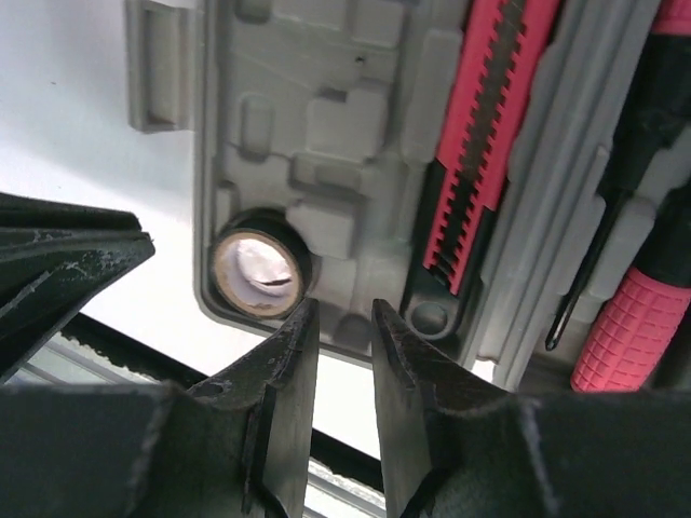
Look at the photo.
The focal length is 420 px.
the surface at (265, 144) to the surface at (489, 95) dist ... 0.085m
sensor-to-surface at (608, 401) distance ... 0.034m
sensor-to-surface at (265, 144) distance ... 0.166m
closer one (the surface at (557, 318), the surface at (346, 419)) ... The surface at (557, 318)
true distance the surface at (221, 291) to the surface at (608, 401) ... 0.170m
